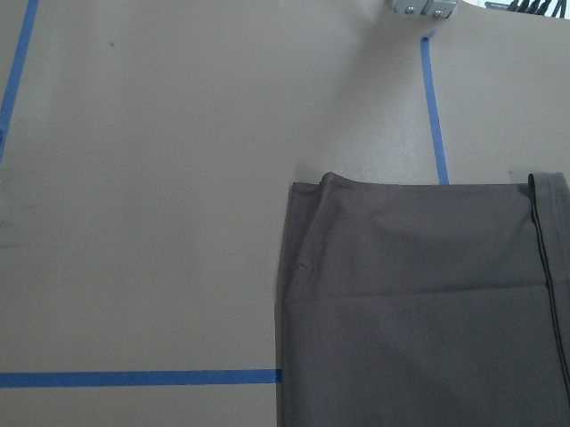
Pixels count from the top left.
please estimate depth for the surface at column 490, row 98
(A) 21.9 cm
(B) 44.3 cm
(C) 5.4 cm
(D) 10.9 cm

B

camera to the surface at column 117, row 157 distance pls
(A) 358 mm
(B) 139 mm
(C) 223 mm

A

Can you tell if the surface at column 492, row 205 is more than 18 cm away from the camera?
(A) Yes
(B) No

A

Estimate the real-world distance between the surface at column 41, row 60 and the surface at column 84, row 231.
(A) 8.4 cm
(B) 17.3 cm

B

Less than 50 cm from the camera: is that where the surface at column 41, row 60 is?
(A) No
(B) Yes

B

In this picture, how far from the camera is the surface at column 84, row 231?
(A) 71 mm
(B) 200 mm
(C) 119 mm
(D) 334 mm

D

